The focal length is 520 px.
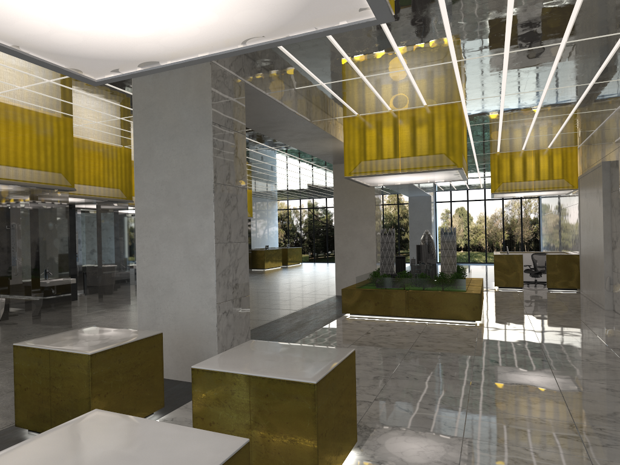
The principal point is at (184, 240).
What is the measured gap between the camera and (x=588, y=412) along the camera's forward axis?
22.8 feet

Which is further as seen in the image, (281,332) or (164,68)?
(281,332)

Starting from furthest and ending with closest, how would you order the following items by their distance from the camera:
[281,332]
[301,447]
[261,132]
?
[261,132]
[281,332]
[301,447]

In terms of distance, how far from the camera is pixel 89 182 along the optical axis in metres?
17.5

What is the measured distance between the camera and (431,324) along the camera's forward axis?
14.0 m

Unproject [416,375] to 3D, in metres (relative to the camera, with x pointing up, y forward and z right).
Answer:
(-2.34, 8.98, 4.02)

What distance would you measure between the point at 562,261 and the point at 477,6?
17.8 metres

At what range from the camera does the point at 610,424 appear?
650 centimetres

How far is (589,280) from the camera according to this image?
18441 mm

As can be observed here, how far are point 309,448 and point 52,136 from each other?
1139 cm

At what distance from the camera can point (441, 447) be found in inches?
233

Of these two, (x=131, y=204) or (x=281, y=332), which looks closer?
(x=281, y=332)

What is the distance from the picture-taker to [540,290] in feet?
70.1

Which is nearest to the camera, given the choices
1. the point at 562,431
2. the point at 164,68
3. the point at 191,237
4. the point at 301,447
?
the point at 301,447

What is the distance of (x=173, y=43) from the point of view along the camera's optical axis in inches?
177

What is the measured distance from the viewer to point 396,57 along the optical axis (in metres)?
10.1

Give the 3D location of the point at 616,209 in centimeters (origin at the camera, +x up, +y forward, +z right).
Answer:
(89, 1508, 1262)

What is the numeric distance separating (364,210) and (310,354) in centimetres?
1620

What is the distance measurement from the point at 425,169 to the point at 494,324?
14.7 feet

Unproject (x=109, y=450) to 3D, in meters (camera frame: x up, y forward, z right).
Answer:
(-1.29, 3.19, -0.46)

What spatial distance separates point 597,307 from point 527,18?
12.4 metres

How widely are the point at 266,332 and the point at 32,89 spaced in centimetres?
815
